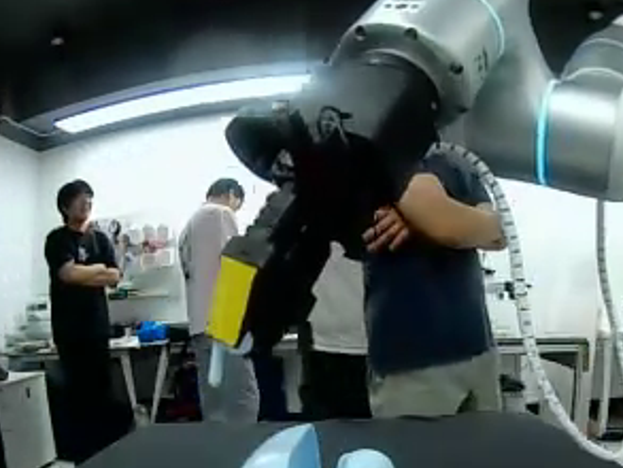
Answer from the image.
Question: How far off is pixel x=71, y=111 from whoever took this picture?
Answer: 123.2 inches.

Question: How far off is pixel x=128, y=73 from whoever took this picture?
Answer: 126.2 inches.

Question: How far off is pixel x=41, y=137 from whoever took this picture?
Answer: 140.8 inches.

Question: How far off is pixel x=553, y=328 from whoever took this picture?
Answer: 111.5 inches.

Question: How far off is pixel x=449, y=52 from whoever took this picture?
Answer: 9.6 inches.

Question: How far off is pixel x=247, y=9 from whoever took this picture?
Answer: 119.8 inches.

